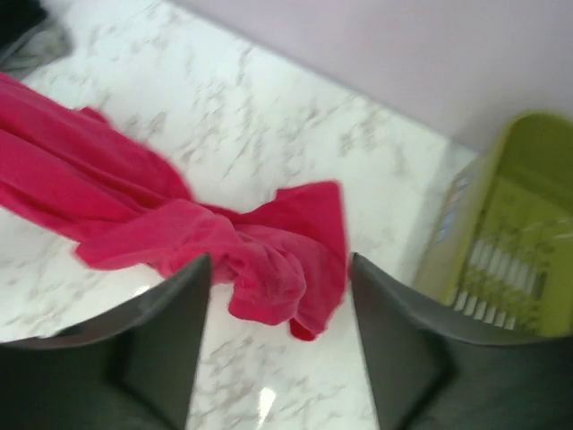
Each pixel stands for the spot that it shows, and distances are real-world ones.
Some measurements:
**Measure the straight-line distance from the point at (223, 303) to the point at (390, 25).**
About 475 mm.

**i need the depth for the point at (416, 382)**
About 78 mm.

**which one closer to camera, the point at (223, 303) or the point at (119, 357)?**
The point at (119, 357).

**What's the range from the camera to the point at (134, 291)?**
About 495 mm.

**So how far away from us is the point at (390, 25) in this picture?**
About 514 mm.

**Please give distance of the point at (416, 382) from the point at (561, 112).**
About 584 mm.

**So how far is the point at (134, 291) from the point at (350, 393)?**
About 333 mm.

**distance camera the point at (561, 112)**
About 494 mm.

